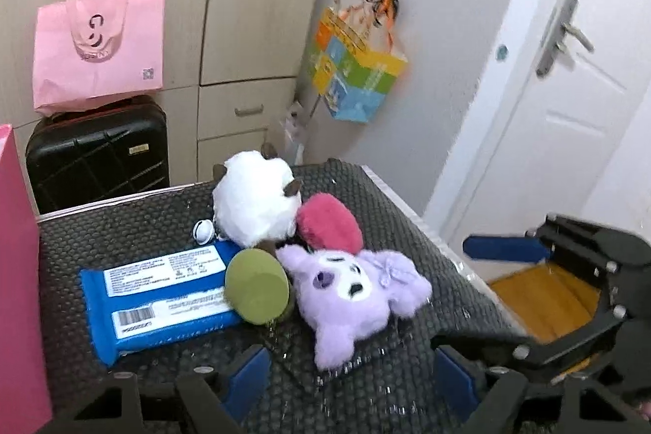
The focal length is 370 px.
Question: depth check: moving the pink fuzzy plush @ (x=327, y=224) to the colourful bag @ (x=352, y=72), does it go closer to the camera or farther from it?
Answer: farther

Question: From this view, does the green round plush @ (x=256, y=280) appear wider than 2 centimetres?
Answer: yes

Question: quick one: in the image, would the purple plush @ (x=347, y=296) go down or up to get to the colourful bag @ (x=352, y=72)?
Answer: up

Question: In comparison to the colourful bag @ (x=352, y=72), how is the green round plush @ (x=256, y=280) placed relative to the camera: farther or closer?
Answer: closer

